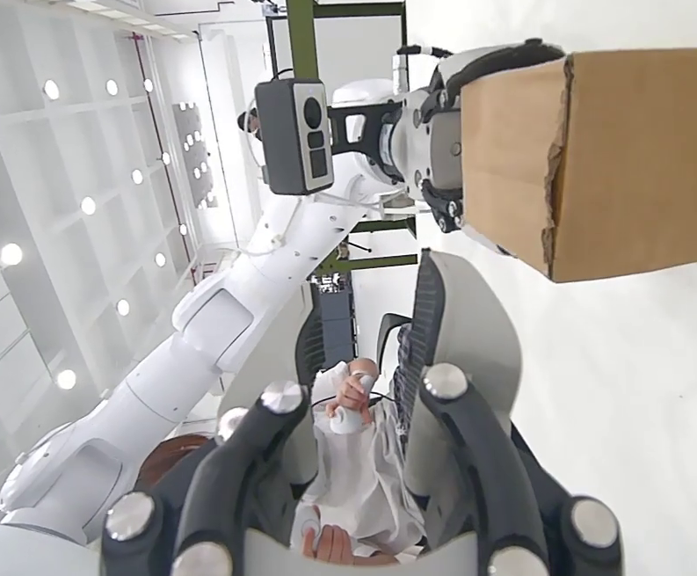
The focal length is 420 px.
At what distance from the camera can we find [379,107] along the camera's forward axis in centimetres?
30.8

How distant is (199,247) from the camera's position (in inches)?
293.06

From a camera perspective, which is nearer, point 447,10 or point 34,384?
point 447,10

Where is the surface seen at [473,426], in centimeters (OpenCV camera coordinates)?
(2.3, 2.7, 7.8)

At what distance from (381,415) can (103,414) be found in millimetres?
577

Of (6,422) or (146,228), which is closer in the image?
(6,422)

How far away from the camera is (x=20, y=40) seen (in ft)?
15.938

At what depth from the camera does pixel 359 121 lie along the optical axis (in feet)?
1.048

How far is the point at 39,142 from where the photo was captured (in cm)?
501.5

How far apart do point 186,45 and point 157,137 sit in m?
1.585

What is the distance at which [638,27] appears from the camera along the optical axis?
0.605ft

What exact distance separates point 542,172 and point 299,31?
2.803 feet

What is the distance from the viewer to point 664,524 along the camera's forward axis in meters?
0.214

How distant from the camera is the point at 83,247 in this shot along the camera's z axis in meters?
5.495

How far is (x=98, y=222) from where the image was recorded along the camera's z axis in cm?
580.3

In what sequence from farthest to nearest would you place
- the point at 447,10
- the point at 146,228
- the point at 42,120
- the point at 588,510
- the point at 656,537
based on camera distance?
the point at 146,228
the point at 42,120
the point at 447,10
the point at 656,537
the point at 588,510

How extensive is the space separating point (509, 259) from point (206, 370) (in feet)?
1.254

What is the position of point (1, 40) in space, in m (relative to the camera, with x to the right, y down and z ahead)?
(-3.933, -2.784, 4.620)

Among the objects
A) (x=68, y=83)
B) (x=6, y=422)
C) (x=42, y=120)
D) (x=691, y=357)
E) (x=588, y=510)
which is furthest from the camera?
(x=68, y=83)

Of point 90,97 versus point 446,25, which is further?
point 90,97

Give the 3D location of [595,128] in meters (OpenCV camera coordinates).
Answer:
(0.083, -0.054, 0.134)

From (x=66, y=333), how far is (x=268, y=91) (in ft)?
19.399

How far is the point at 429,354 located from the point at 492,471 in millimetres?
38
